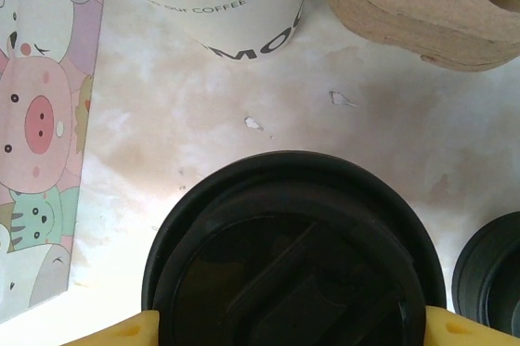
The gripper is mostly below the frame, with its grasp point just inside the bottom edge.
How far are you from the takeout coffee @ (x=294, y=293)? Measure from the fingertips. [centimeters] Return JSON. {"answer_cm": 1.3}
